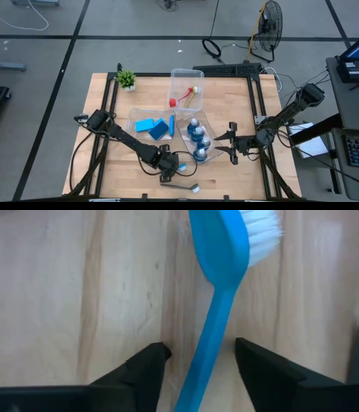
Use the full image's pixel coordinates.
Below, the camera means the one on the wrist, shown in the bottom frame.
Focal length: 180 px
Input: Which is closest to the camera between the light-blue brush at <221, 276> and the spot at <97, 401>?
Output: the spot at <97, 401>
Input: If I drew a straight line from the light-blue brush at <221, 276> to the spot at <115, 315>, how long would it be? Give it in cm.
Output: 6.2 cm
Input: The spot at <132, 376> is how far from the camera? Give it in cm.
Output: 6.3 cm
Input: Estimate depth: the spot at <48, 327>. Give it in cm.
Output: 10.3 cm
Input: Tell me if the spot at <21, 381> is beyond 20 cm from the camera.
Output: no
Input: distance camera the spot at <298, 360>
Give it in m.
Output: 0.110 m
